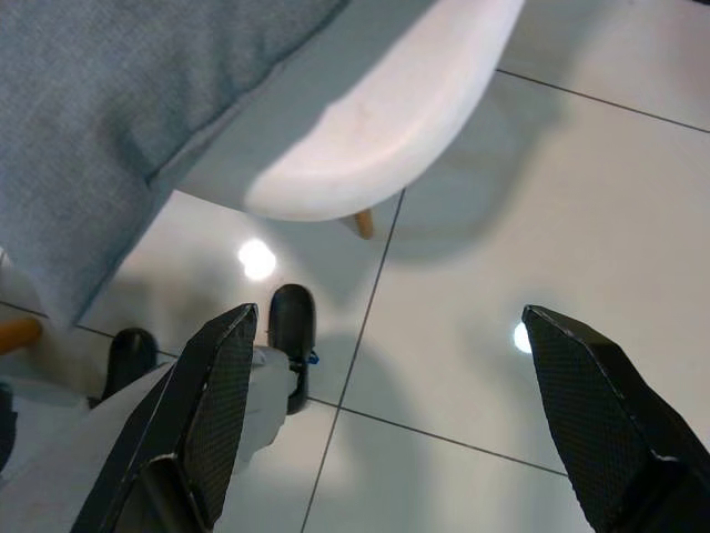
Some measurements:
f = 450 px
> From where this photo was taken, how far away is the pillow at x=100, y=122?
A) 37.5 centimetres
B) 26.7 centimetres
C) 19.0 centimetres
C) 19.0 centimetres
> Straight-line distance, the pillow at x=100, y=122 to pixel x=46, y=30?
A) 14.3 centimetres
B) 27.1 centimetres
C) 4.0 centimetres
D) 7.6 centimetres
C) 4.0 centimetres
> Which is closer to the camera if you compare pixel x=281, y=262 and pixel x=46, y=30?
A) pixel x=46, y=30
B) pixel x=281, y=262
A) pixel x=46, y=30
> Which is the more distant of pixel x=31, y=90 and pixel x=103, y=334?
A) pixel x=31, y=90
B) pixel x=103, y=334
B) pixel x=103, y=334
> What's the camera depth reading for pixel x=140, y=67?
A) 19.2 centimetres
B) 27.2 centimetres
A) 19.2 centimetres
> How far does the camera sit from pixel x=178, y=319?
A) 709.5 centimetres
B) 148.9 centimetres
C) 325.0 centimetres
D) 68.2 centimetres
D) 68.2 centimetres
